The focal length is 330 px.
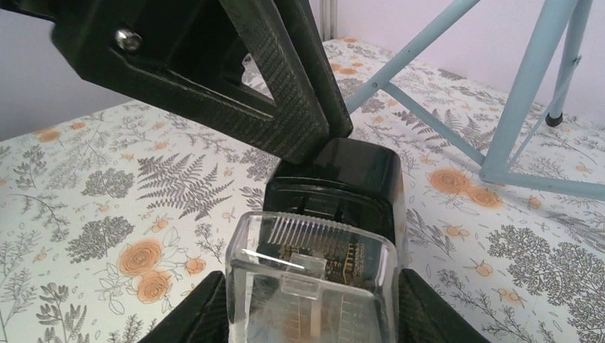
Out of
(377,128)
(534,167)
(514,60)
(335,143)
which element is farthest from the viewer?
(514,60)

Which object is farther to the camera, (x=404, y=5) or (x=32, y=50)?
(x=404, y=5)

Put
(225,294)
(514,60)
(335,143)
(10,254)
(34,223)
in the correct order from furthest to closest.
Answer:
(514,60) → (34,223) → (10,254) → (335,143) → (225,294)

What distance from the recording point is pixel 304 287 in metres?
0.076

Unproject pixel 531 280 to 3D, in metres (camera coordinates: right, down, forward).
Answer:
(0.199, 0.094, 0.280)

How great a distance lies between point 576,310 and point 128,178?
1.562 ft

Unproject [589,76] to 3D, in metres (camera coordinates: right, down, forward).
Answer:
(0.394, -0.130, 0.444)

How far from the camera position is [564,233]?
31.6 centimetres

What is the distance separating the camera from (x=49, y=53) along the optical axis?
1.740ft

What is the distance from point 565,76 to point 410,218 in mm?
229

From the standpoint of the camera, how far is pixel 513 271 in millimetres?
288

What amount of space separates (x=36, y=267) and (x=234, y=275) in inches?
13.66

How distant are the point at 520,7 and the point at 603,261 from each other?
375mm

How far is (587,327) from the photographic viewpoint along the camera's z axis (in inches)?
9.73

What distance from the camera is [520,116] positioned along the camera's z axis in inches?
10.85

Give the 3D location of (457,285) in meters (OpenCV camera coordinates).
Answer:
(0.133, 0.098, 0.281)

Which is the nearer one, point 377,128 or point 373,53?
point 377,128

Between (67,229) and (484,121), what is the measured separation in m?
0.547

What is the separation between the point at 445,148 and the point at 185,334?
0.428 m

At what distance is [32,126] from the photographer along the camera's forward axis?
0.564 meters

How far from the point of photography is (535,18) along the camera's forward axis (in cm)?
46.7

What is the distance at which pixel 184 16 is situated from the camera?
0.341ft

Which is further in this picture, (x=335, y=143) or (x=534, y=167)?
(x=534, y=167)
